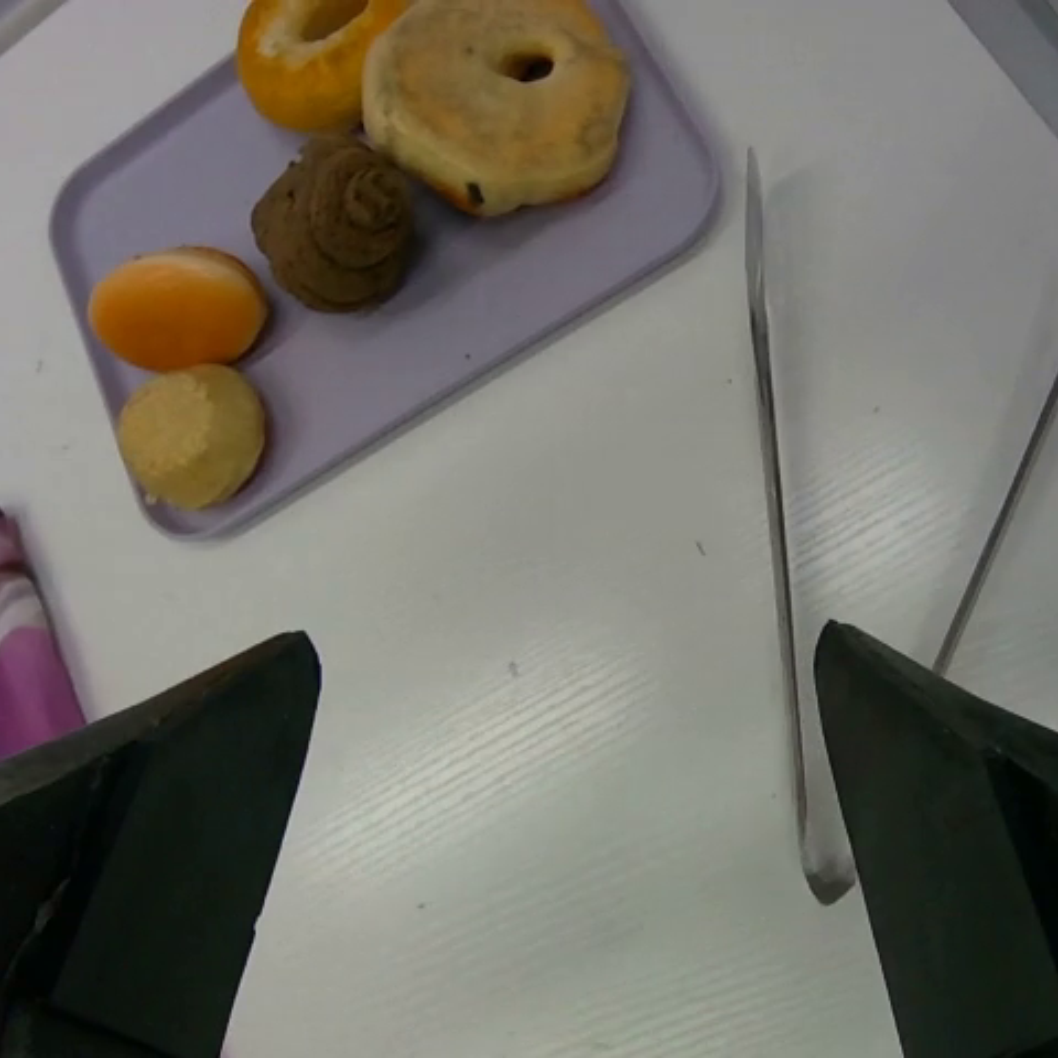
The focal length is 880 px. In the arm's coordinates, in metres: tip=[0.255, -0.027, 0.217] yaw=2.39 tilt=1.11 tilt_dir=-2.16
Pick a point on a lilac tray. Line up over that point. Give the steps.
Lilac tray: at (494, 285)
Going straight down, the gripper lands at: (738, 684)
Error right in the picture ~ -0.097 m
Error up in the picture ~ 0.174 m
Picture right, in the arm's axes = (cos(yaw), sin(yaw)) = (cos(2.39), sin(2.39)) = (-0.731, 0.683)
Picture up, in the arm's axes = (-sin(yaw), cos(yaw)) = (-0.683, -0.731)
Move = error right * picture right + error up * picture up = -0.097 * (-0.731, 0.683) + 0.174 * (-0.683, -0.731) = (-0.048, -0.193) m
Target = tip + move = (0.255, -0.027) + (-0.048, -0.193) = (0.207, -0.220) m
Distance to move = sqrt((-0.048)**2 + (-0.193)**2) = 0.199 m
Already lined up (within 0.02 m)? 0.199 >= 0.02, so no
